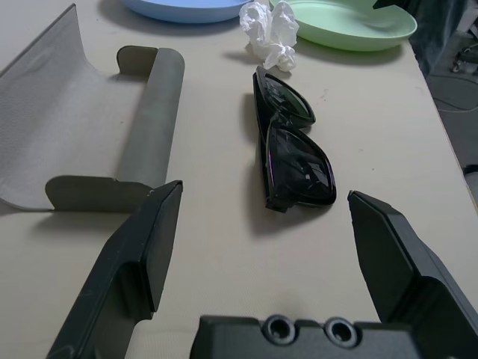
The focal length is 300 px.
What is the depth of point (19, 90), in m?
0.17
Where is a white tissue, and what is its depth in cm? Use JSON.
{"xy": [271, 31], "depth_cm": 29.5}
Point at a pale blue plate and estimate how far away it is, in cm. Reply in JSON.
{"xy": [187, 11], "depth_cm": 31.2}
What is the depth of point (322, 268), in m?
0.15
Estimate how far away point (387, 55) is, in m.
0.35
